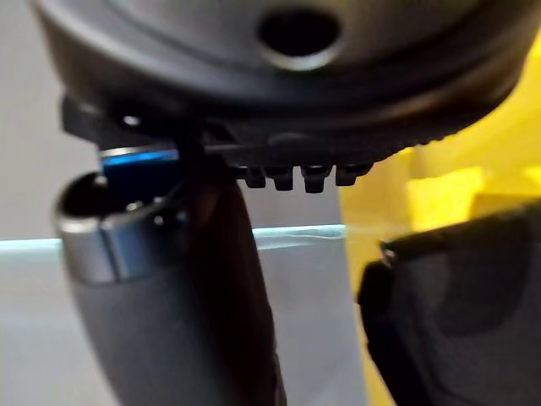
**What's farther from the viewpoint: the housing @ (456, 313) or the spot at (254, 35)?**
The housing @ (456, 313)

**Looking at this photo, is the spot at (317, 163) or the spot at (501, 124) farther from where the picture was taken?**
The spot at (501, 124)

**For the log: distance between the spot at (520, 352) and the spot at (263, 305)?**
9.8 centimetres

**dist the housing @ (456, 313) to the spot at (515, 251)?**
2.7 centimetres

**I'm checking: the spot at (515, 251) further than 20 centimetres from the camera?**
No

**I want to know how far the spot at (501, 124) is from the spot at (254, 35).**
18.1 centimetres

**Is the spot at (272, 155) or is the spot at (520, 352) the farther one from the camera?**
The spot at (520, 352)

